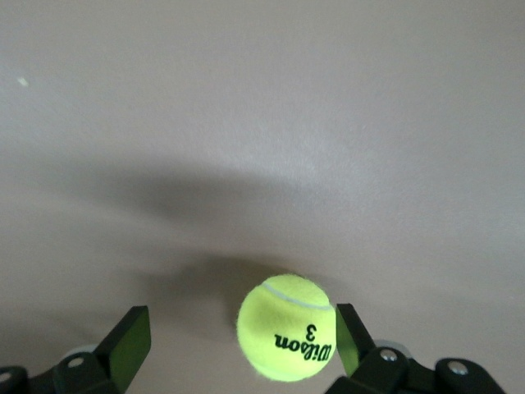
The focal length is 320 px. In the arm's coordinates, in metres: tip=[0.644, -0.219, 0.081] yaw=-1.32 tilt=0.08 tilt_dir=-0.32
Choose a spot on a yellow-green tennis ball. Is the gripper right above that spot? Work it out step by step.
Yellow-green tennis ball: at (287, 315)
Going straight down, the gripper lands at: (245, 271)
Error right in the picture ≈ 0.027 m
Error up in the picture ≈ -0.013 m
Picture right, in the arm's axes = (cos(yaw), sin(yaw)) = (cos(-1.32), sin(-1.32)) = (0.248, -0.969)
Picture up, in the arm's axes = (-sin(yaw), cos(yaw)) = (0.969, 0.248)
Move = error right · picture right + error up · picture up = 0.027 · (0.248, -0.969) + (-0.013) · (0.969, 0.248) = (-0.006, -0.029) m
Target = tip + move = (0.644, -0.219) + (-0.006, -0.029) = (0.638, -0.248) m
Length of the move = √((-0.006)² + (-0.029)²) = 0.030 m
Lined up (within 0.02 m)? 0.030 ≥ 0.02, so no
